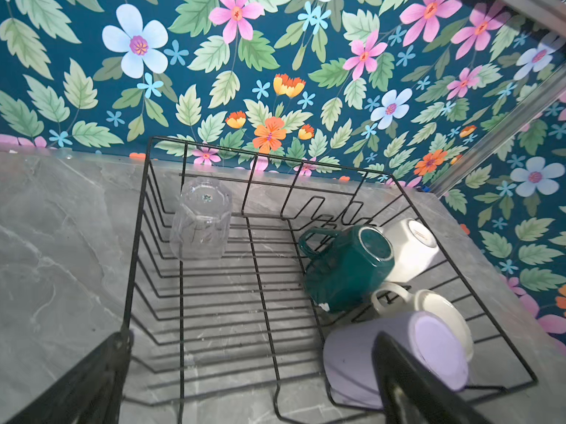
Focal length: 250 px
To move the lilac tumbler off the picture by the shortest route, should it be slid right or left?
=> right
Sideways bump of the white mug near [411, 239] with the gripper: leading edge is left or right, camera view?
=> right
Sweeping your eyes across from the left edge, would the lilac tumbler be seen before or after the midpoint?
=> after
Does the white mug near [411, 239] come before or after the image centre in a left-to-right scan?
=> after
